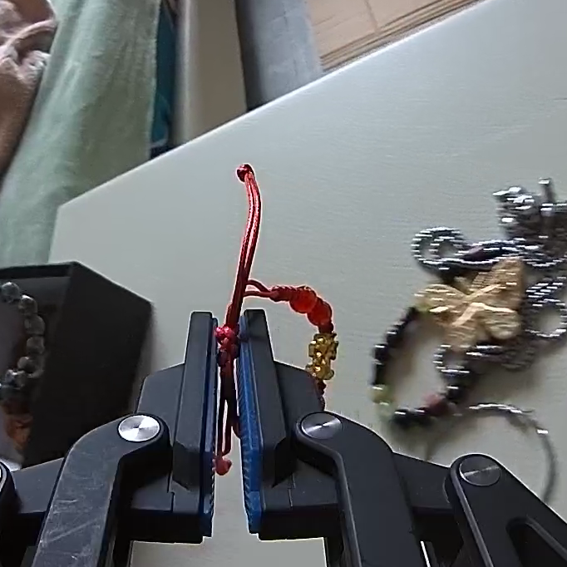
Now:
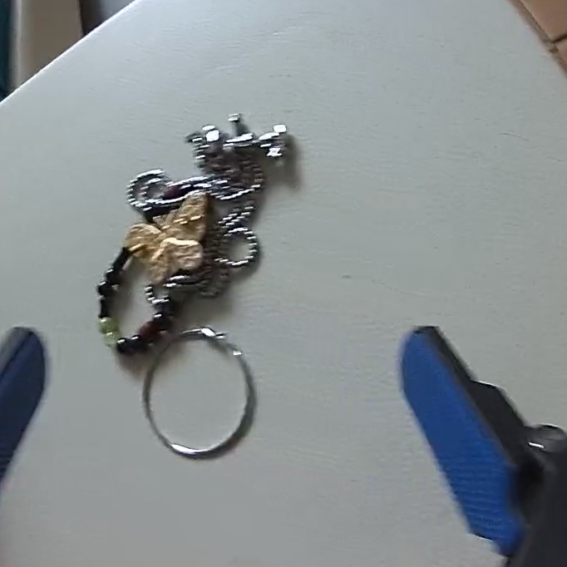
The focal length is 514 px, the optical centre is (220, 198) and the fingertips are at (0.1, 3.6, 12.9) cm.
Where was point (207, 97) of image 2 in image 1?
[488, 156]
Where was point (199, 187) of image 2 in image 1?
[510, 251]
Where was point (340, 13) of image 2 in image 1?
out of view
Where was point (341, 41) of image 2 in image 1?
out of view
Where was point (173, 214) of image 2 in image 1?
[482, 277]
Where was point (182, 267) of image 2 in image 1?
[495, 335]
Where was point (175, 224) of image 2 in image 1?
[487, 288]
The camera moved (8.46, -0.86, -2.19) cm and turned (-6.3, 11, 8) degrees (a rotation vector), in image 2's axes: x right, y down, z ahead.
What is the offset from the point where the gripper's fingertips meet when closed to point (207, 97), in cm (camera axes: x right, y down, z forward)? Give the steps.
Same point in image 1: (488, 156)
Lens distortion: too large to triangulate
Depth ≈ 23.4 cm
Right of the camera = (x - centre x) * depth / focal length = (207 - 220) * 23.4 / 514 = -0.6 cm
Down from the camera = (y - centre y) * depth / focal length = (97 - 198) * 23.4 / 514 = -4.6 cm
From the fingertips = (right, down, depth) - fingertips = (-0.6, -4.6, 23.4) - (0.1, 3.6, 12.9) = (-0.7, -8.2, 10.5) cm
Between the fingers? no
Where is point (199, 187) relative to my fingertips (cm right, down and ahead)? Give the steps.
Same point in image 1: (510, 251)
Lens distortion: too large to triangulate
Depth ≈ 21.4 cm
Right of the camera = (x - centre x) * depth / focal length = (199 - 220) * 21.4 / 514 = -0.9 cm
Down from the camera = (y - centre y) * depth / focal length = (187 - 198) * 21.4 / 514 = -0.5 cm
From the fingertips = (right, down, depth) - fingertips = (-0.9, -0.5, 21.4) - (0.1, 3.6, 12.9) = (-1.0, -4.1, 8.5) cm
Between the fingers? no
